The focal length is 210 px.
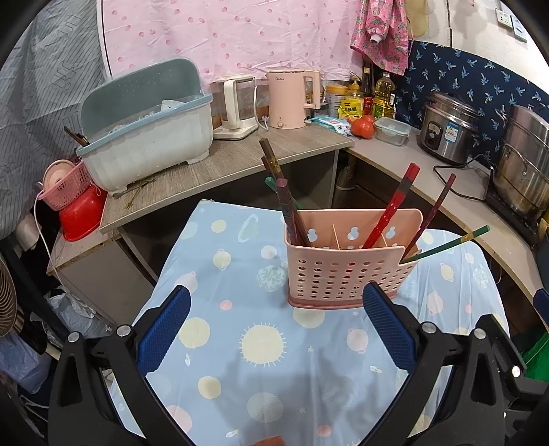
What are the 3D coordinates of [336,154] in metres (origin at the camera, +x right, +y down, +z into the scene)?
(0.222, -0.246, 0.714)

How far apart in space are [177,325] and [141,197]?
19.12 inches

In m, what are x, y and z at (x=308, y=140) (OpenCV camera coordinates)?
(0.110, -0.264, 0.640)

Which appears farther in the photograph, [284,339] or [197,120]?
[197,120]

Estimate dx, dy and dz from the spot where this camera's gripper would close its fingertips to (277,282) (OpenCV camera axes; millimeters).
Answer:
(4, 66, 215)

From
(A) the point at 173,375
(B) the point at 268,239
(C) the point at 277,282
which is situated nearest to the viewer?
(A) the point at 173,375

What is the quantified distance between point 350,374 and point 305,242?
199 mm

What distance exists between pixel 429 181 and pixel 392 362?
1.743 ft

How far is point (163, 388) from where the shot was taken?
0.203 m

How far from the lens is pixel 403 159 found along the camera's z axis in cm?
60.4

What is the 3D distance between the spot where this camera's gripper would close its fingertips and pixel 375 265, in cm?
15.3

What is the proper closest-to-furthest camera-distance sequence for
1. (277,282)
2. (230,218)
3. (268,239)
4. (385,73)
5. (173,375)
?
(173,375), (277,282), (268,239), (230,218), (385,73)

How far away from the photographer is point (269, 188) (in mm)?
1043

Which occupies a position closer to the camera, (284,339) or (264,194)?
(284,339)

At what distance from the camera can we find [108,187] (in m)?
0.445

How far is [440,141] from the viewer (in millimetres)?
564

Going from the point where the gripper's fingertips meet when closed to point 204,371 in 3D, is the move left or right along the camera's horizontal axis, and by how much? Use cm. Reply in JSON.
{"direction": "left", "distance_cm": 9.9}

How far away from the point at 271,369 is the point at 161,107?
2.490ft

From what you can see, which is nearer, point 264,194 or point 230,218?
point 230,218

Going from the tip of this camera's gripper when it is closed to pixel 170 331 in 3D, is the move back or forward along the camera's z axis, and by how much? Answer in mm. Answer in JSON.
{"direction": "back", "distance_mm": 49}

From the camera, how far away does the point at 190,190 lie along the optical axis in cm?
46.5

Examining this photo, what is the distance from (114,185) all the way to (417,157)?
0.998m

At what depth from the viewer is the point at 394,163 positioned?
58.6 cm

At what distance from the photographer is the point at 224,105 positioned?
61.4 centimetres

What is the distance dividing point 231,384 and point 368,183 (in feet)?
2.683

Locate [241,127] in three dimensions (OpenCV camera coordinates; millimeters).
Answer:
(-119, -333, 682)

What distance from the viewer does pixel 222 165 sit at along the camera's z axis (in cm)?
53.9
